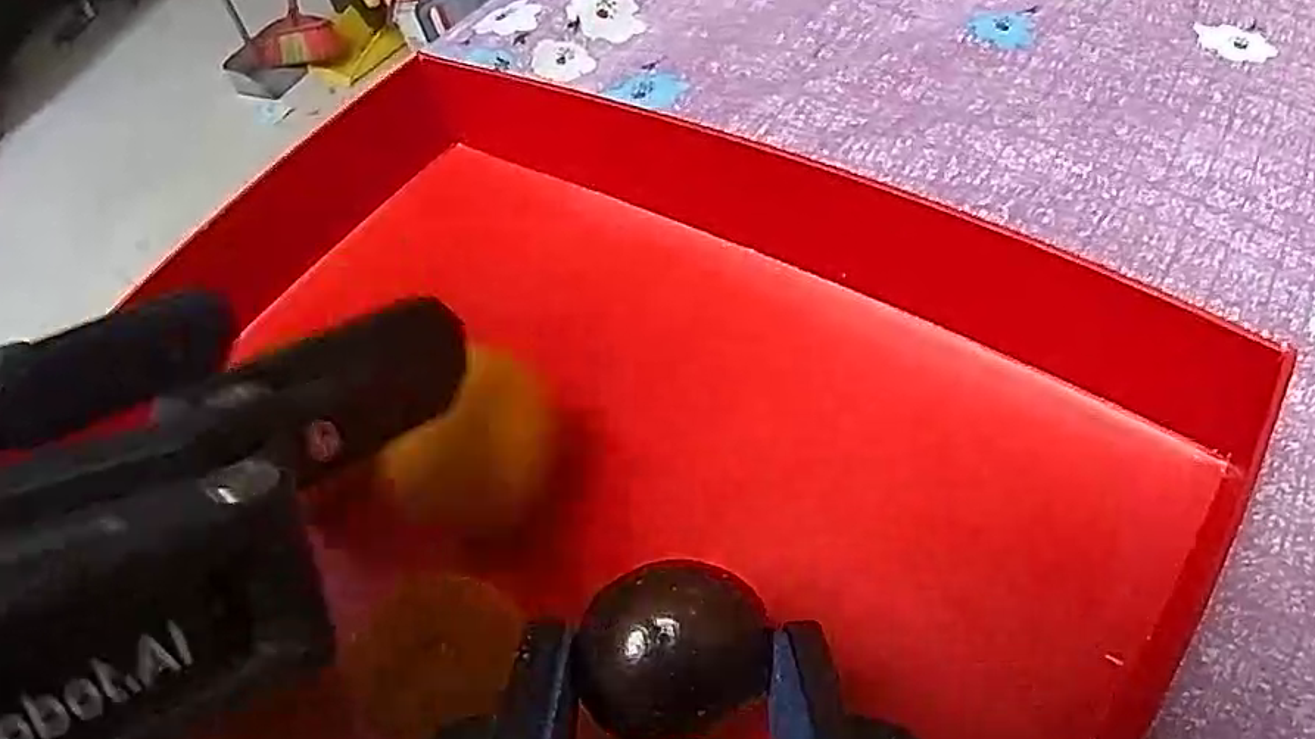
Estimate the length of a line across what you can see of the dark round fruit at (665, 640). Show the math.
Actual span ≈ 2.3 cm
Endpoints: (630, 571), (709, 727)
Apparent span = √((709 - 630)² + (727 - 571)²) = 175 px
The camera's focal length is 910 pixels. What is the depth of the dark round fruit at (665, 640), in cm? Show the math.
Depth = focal length · actual span / apparent span = 910 · 2.3 / 175 = 12.0 cm
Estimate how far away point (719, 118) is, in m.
0.24
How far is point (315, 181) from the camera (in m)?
0.23
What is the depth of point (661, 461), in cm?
17.7
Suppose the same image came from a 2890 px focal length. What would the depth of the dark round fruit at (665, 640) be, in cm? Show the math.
Depth = focal length · actual span / apparent span = 2890 · 2.3 / 175 = 38.0 cm
